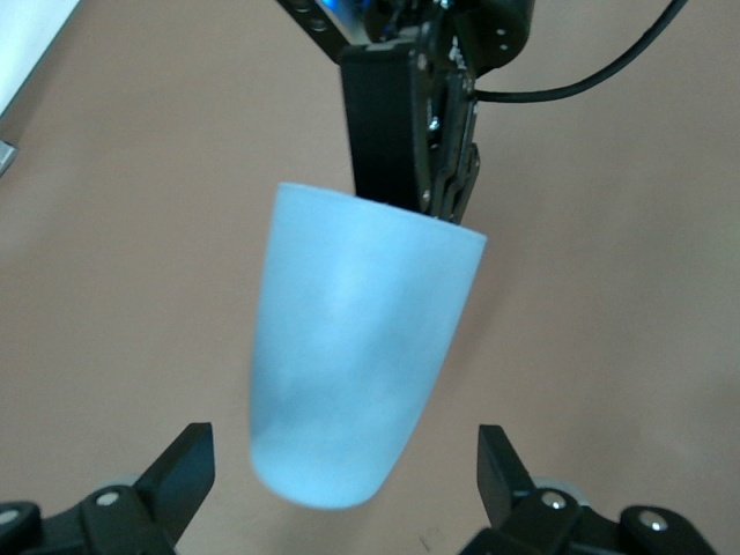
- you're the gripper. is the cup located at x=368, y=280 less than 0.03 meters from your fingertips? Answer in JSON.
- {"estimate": false}
